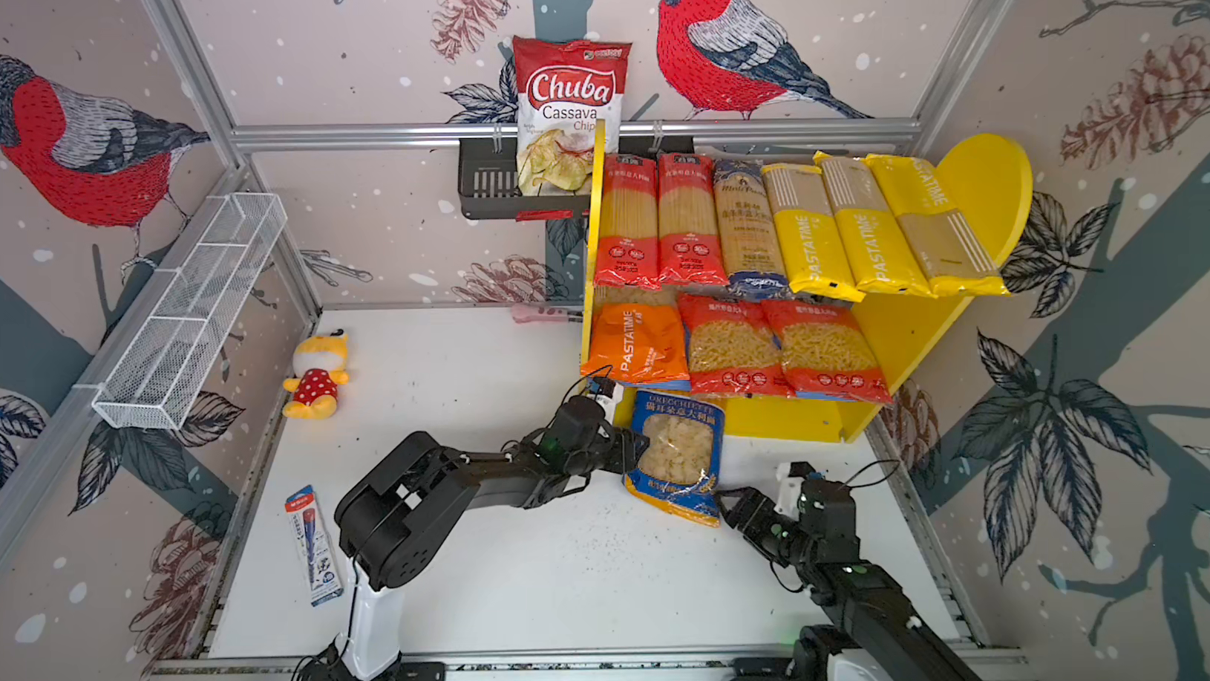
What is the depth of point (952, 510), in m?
0.911
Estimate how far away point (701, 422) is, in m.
0.967
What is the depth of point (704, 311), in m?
0.953
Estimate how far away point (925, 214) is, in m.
0.750
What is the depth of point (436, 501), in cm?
51.4
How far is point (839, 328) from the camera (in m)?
0.935
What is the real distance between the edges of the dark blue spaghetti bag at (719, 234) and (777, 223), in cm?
8.6
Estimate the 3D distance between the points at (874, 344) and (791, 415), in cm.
19.1
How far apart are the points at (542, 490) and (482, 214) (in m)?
0.491
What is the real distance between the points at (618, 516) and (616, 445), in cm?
16.3
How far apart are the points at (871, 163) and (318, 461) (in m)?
1.064
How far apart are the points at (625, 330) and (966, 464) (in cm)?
58.6
